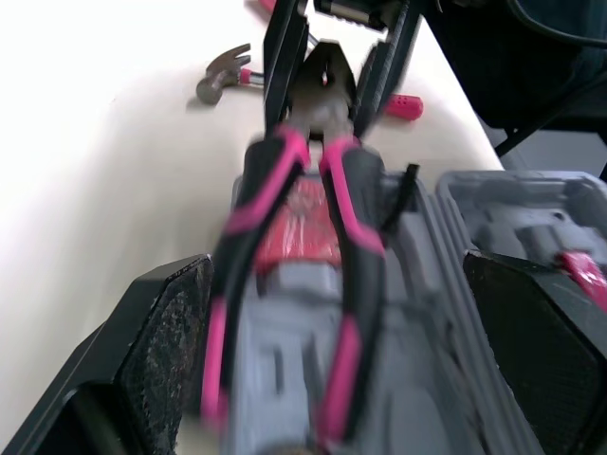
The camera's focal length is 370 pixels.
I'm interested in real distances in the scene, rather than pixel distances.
Query: What's the distance between the spot at pixel (501, 300) and the spot at pixel (380, 303)? No need to be exact. Answer in a sentence.
Result: The distance from the spot at pixel (501, 300) to the spot at pixel (380, 303) is 28 millimetres.
Query: what's the real distance the spot at pixel (538, 233) to the spot at pixel (305, 43)
No need to be exact. Answer in a sentence.
Result: The 3D distance between the spot at pixel (538, 233) and the spot at pixel (305, 43) comes to 175 millimetres.
Query: Who is nearer to the camera, the spot at pixel (477, 215) or the spot at pixel (380, 303)? Answer in a sentence.
Result: From the camera's viewpoint, the closer of the spot at pixel (477, 215) and the spot at pixel (380, 303) is the spot at pixel (380, 303).
